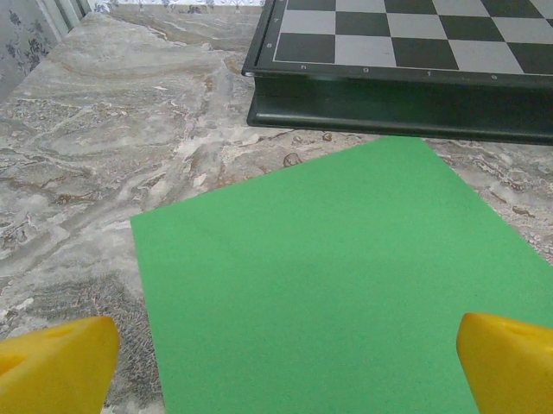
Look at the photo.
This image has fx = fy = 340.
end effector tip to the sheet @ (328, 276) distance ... 83 mm.
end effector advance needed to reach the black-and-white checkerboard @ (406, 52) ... 185 mm.
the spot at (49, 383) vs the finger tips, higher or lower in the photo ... Lower.
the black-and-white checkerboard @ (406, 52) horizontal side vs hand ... Right.
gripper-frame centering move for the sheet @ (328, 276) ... Right by 22 mm, then down by 34 mm.
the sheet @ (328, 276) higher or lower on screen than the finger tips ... Higher.
